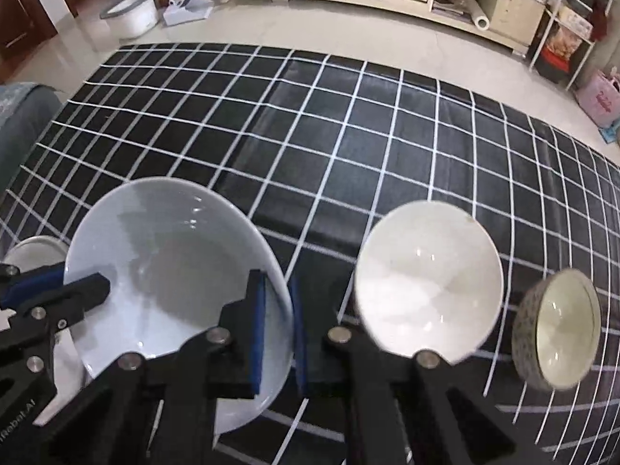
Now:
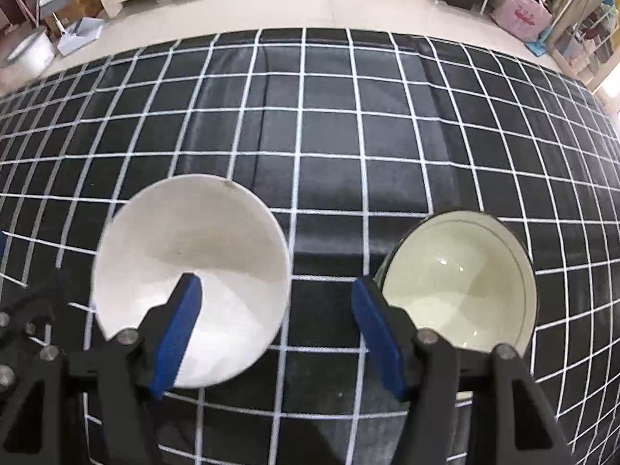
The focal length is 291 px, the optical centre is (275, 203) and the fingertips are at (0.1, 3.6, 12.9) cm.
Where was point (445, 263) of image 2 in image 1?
[553, 305]
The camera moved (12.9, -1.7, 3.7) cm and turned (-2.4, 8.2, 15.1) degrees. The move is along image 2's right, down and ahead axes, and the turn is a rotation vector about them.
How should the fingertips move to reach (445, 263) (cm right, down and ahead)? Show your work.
Same point in image 1: (553, 305)
Lens distortion: too large to triangulate
Estimated depth ~ 14.9 cm
Right of the camera ~ 10.1 cm
Down from the camera ~ 3.5 cm
Offset = (right, down, depth) - fingertips = (10.1, 3.5, 14.9) - (0.1, 3.6, 12.9) = (10.0, -0.1, 2.0) cm
Between the fingers? no
